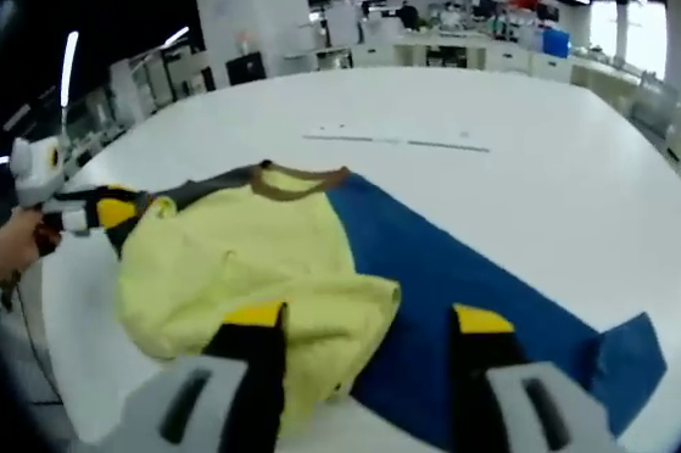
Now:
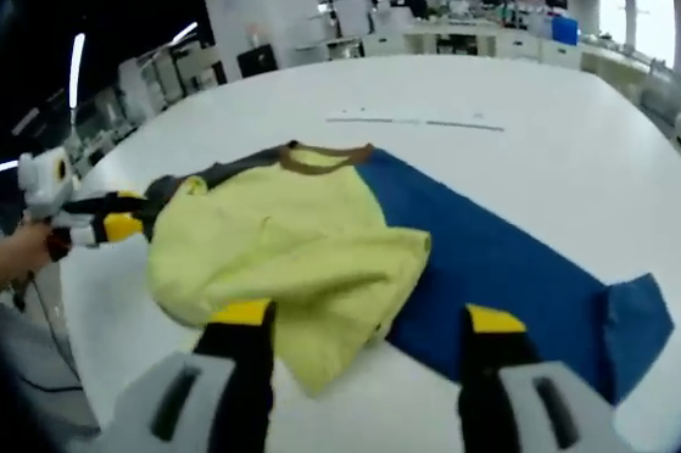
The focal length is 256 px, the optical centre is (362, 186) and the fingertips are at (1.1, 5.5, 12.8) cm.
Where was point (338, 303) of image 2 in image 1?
[298, 357]
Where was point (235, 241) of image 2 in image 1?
[198, 275]
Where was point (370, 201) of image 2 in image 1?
[340, 237]
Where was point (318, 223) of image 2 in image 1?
[284, 261]
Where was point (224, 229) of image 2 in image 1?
[189, 259]
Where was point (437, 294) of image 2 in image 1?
[406, 347]
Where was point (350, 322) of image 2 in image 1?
[309, 379]
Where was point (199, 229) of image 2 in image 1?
[165, 256]
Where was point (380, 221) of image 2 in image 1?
[349, 262]
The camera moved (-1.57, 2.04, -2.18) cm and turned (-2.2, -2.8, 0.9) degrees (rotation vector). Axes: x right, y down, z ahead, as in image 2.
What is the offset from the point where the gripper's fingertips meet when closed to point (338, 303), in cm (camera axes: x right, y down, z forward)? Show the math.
In image 1: (298, 357)
Lens distortion: too large to triangulate
Depth by eye ~ 15.4 cm
Right of the camera ~ -1.6 cm
Down from the camera ~ 7.6 cm
Offset = (right, down, depth) - fingertips = (-1.6, 7.6, 15.4) - (1.1, 5.5, 12.8) = (-2.7, 2.1, 2.6) cm
Would closing now pinch that exact spot? no
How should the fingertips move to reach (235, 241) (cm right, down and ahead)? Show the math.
In image 1: (198, 275)
Lens distortion: too large to triangulate
Depth by eye ~ 22.1 cm
Right of the camera ~ -12.2 cm
Down from the camera ~ 5.3 cm
Offset = (right, down, depth) - fingertips = (-12.2, 5.3, 22.1) - (1.1, 5.5, 12.8) = (-13.3, -0.2, 9.3) cm
Would closing now pinch that exact spot? no
